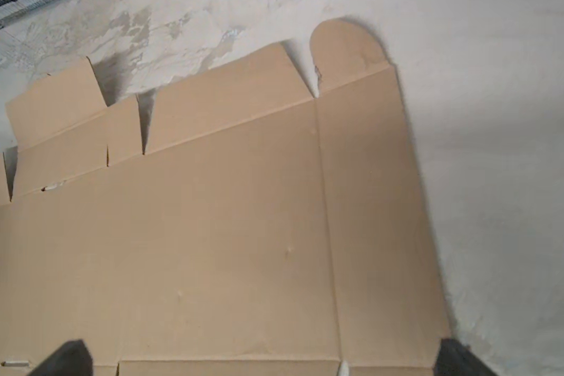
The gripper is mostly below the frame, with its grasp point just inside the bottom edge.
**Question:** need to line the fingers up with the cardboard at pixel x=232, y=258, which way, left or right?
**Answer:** left

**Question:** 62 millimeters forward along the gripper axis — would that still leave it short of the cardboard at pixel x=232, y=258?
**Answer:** yes

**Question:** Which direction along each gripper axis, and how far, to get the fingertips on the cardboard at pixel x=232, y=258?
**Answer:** left: 16 millimeters / down: 65 millimeters / forward: 113 millimeters

